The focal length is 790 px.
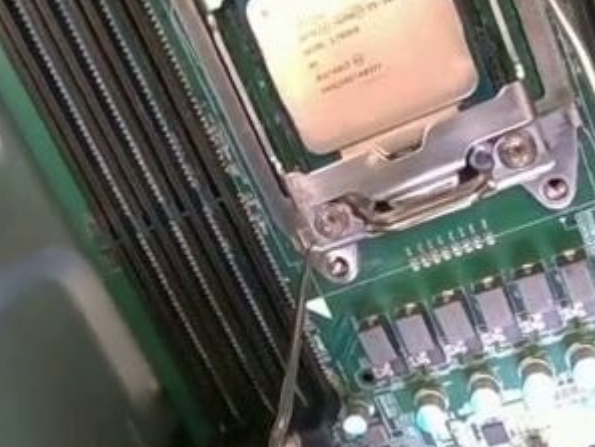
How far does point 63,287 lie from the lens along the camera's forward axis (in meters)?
0.21

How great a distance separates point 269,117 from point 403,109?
0.03 m

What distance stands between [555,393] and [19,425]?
13.0cm

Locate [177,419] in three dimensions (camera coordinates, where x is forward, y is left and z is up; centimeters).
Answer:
(22.5, 3.4, -5.7)

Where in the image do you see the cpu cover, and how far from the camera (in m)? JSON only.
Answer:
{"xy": [393, 165], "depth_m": 0.180}

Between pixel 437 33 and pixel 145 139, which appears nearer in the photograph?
pixel 437 33

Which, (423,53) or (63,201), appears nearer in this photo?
(423,53)

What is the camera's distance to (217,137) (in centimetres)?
19.6

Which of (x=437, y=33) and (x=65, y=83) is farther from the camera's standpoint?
(x=65, y=83)

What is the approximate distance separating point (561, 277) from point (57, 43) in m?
0.13

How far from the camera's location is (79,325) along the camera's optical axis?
0.21 m

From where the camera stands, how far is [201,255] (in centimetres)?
20.3

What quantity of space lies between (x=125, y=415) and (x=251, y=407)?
3.4 centimetres

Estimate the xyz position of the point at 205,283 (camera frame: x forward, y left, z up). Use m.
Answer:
(0.209, 0.024, -0.016)

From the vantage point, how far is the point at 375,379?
0.21 metres

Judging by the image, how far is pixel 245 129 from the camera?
0.19 metres

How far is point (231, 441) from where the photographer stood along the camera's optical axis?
213mm

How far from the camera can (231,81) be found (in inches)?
7.45
